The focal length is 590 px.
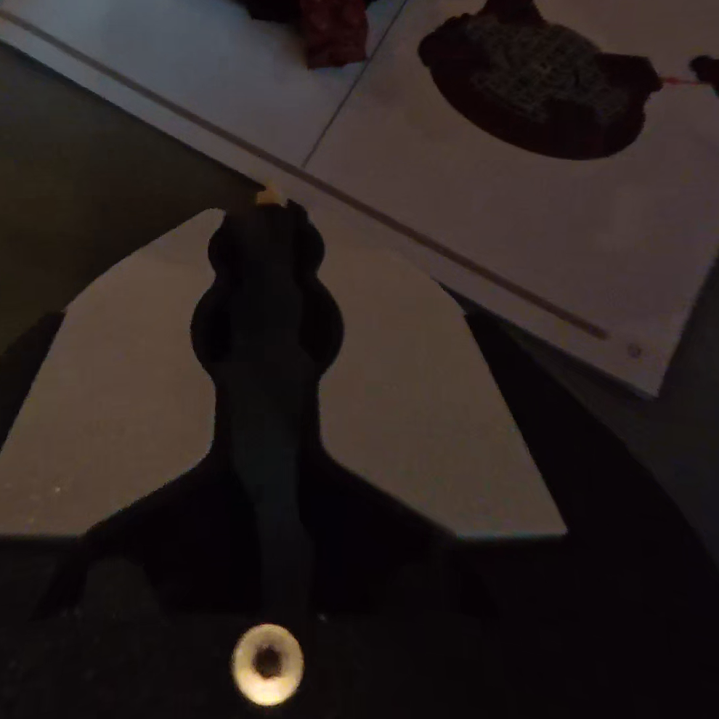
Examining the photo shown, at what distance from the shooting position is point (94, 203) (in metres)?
0.137

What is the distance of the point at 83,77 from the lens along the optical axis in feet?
0.455

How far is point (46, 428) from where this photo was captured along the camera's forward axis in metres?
0.072

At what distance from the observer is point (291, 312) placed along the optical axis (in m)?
0.141

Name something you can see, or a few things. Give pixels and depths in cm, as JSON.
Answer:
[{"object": "grey tabletop", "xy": [28, 204], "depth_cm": 13.6}, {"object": "instruction booklet", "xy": [557, 242], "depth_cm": 14.8}]

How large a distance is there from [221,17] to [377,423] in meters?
0.127

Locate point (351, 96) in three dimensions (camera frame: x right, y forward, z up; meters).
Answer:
(-0.003, 0.145, 0.070)

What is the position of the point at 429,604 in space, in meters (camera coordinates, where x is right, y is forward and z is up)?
(0.006, 0.063, -0.022)

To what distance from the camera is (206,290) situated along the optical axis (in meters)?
0.095

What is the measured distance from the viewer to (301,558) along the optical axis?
138mm

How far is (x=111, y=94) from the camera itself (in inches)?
5.48

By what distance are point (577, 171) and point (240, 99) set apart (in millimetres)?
88

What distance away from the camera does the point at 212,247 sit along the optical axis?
10.5 centimetres
